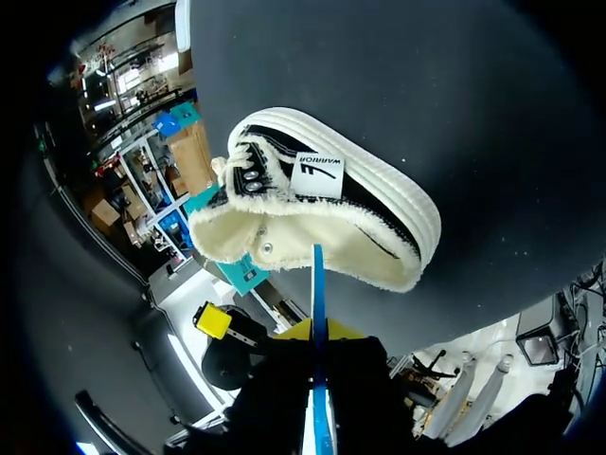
Input: Less than 670 millimeters from the camera: is that where the point at 448,344 is?
Output: no
Input: I'd like to know which is nearer the camera: the point at 440,108 or the point at 425,239.
Output: The point at 440,108 is nearer.
Input: Report the depth value at the point at 241,285.
Output: The camera is 663 millimeters from the point at 241,285.
Input: Given the point at 171,170 and the point at 456,321, return the one closer to the camera.
Output: The point at 456,321, by the look of it.
Input: What is the depth value of the point at 181,337?
Output: 2766 millimeters, roughly.
Input: Please estimate how far the point at 440,108 lies from the point at 171,170.
Output: approx 3191 millimeters
Input: how far away is the point at 456,321 from the point at 181,337
Output: I get 4093 millimeters.
